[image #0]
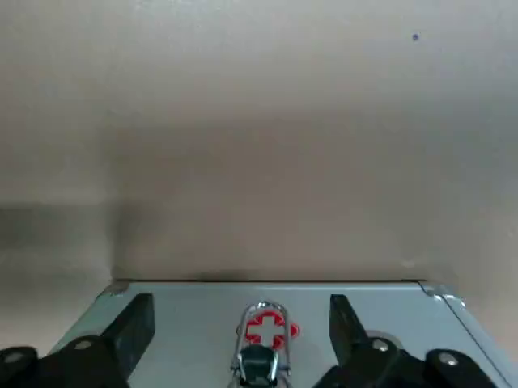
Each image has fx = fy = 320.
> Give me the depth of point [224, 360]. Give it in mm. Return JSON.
{"estimate_mm": 161}
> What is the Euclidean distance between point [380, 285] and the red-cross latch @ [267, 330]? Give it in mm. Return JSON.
{"estimate_mm": 91}
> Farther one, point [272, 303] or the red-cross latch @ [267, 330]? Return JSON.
{"estimate": "point [272, 303]"}
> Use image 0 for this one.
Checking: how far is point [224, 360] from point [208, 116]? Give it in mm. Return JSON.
{"estimate_mm": 139}
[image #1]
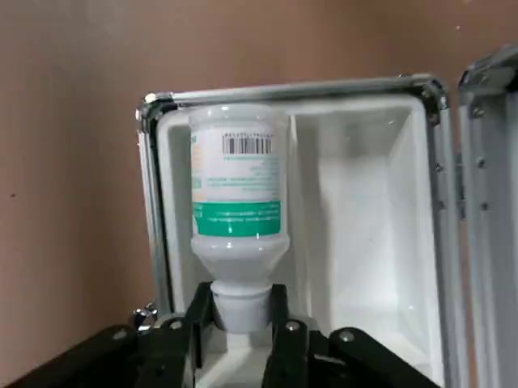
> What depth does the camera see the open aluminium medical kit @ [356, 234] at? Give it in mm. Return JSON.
{"estimate_mm": 200}
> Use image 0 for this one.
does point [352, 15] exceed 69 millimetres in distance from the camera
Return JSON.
{"estimate": true}
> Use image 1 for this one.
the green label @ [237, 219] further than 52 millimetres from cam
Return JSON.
{"estimate": true}
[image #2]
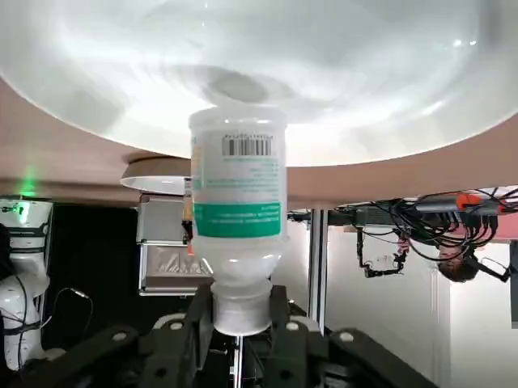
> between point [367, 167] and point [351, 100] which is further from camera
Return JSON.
{"estimate": "point [367, 167]"}
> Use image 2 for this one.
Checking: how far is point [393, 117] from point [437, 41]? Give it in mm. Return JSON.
{"estimate_mm": 55}
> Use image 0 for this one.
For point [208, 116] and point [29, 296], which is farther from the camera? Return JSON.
{"estimate": "point [29, 296]"}
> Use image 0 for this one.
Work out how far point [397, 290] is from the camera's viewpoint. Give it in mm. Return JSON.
{"estimate_mm": 208}
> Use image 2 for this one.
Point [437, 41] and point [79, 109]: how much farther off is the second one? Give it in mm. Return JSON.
{"estimate_mm": 40}
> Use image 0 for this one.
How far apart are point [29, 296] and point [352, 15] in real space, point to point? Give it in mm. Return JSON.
{"estimate_mm": 310}
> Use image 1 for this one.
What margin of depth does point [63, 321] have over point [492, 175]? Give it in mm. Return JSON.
{"estimate_mm": 116}
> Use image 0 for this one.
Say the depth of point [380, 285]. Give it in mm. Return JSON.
{"estimate_mm": 215}
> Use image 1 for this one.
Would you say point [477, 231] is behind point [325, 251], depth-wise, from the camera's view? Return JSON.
{"estimate": false}
